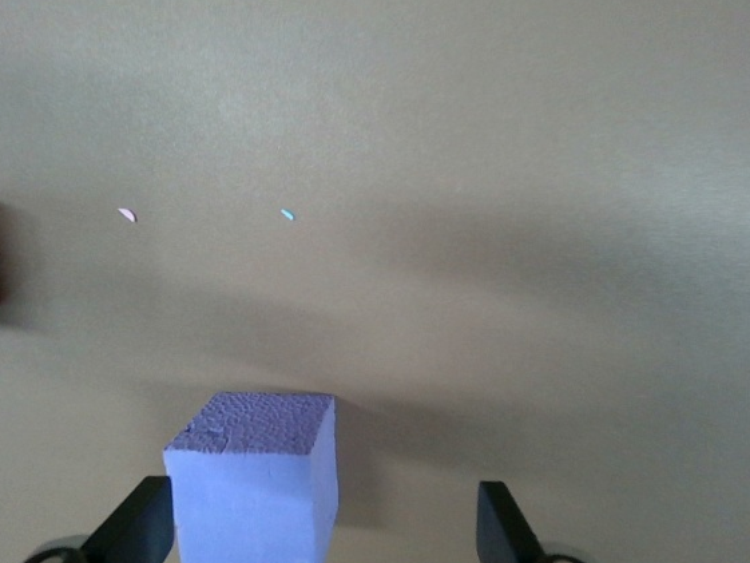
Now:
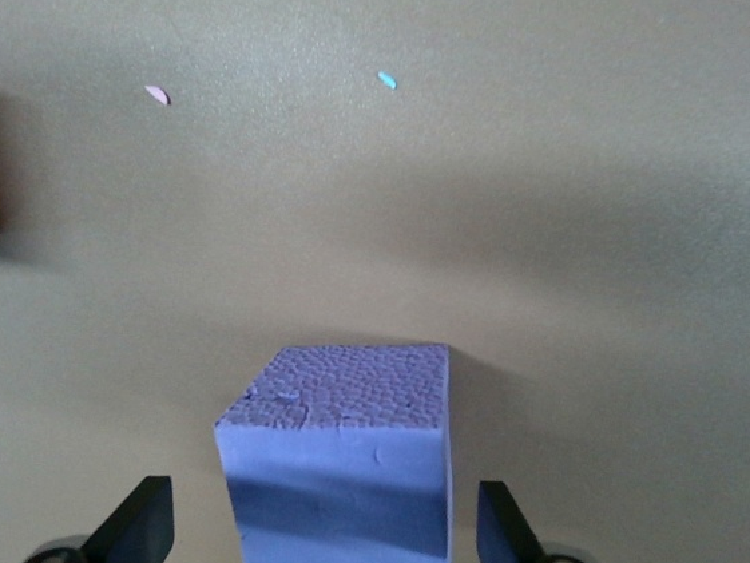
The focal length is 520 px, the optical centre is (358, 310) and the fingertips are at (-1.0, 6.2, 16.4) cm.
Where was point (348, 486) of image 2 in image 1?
[252, 492]
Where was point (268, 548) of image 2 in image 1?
[197, 536]
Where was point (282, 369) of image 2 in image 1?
[214, 410]
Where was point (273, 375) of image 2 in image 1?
[207, 414]
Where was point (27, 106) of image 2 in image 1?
[28, 216]
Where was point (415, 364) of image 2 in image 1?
[307, 409]
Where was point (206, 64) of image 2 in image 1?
[163, 196]
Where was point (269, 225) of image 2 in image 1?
[206, 306]
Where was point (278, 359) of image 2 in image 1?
[212, 402]
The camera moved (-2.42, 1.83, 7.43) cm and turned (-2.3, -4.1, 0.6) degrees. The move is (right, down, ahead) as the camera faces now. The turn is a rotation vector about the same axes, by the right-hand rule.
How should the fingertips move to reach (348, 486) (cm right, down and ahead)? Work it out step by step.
Match in image 1: (252, 492)
Lens distortion: small
Without the rotation = (252, 492) rotated by (2.3, 4.1, -0.6) degrees = (293, 468)
Disparity in x = 293 - 348 = -55 px
Pixels from centre = 293 - 358 = -65 px
Depth = (focal length · move right - pixels from centre · move ahead) / disparity = (520 · (-2.42) - (-65) · 7.43) / (-55) = (-1258.4 - (-482.95)) / (-55) = -775.45 / (-55) = 14.1 cm
Right of the camera = (x - centre x) · depth / focal length = (348 - 358) · 14.1 / 520 = -0.3 cm
Down from the camera = (y - centre y) · depth / focal length = (486 - 310) · 14.1 / 520 = 4.8 cm
From the fingertips = (right, down, depth) - fingertips = (-0.3, 4.8, 14.1) - (-1.0, 6.2, 16.4) = (0.7, -1.4, -2.3) cm
Would closing now pinch that exact spot? maybe
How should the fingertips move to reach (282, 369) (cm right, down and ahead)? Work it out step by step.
Match in image 1: (214, 410)
Lens distortion: small
Without the rotation = (214, 410) rotated by (2.3, 4.1, -0.6) degrees = (255, 388)
Disparity in x = 255 - 282 = -27 px
Pixels from centre = 255 - 358 = -103 px
Depth = (focal length · move right - pixels from centre · move ahead) / disparity = (520 · (-2.42) - (-103) · 7.43) / (-27) = (-1258.4 - (-765.29)) / (-27) = -493.11 / (-27) = 18.3 cm
Right of the camera = (x - centre x) · depth / focal length = (282 - 358) · 18.3 / 520 = -2.7 cm
Down from the camera = (y - centre y) · depth / focal length = (369 - 310) · 18.3 / 520 = 2.1 cm
From the fingertips = (right, down, depth) - fingertips = (-2.7, 2.1, 18.3) - (-1.0, 6.2, 16.4) = (-1.7, -4.1, 1.9) cm
Would closing now pinch that exact spot? no
